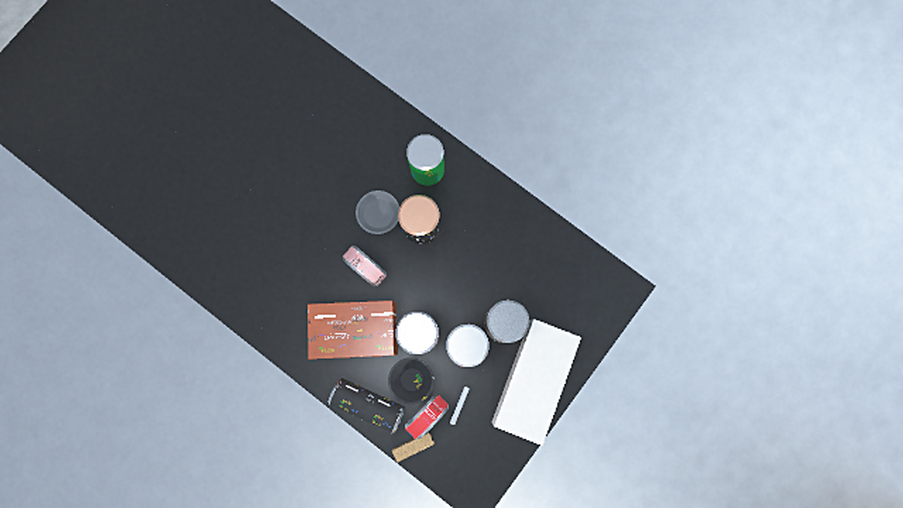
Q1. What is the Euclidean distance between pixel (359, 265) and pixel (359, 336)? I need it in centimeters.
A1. 12.6

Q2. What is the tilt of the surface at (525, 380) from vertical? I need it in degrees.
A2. 90

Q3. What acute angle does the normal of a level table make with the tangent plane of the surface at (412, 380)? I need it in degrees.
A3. 89

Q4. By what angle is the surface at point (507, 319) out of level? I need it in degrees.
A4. 0

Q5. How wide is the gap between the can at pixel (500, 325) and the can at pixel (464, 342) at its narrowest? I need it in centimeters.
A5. 0.8

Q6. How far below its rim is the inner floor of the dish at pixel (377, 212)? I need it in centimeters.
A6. 1.3

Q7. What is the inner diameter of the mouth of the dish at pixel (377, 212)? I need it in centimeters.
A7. 7.7

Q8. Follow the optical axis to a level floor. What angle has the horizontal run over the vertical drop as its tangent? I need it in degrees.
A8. 8

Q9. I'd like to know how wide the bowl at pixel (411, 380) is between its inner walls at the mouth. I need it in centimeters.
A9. 7.6

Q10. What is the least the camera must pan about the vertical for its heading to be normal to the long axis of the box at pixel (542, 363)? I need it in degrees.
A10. 69

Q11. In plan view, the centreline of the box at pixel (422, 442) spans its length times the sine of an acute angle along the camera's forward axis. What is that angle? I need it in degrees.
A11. 25

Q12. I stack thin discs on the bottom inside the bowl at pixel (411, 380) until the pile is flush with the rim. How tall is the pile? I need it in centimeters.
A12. 3.0

